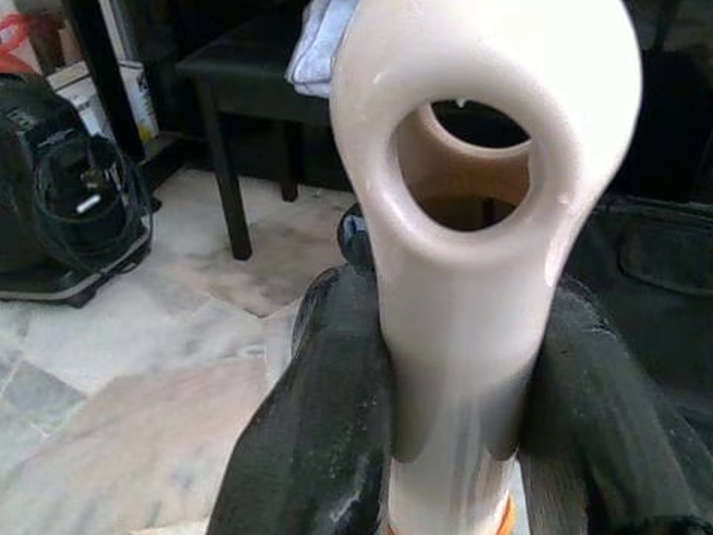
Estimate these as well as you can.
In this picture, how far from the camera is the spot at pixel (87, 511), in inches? It's 36.1 in away.
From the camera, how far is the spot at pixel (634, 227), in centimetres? Depth: 101.2 cm.
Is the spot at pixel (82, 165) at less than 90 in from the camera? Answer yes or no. Yes
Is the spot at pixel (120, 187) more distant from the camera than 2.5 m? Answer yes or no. No
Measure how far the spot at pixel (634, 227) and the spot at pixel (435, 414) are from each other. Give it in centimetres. That's roughly 104.8 cm.
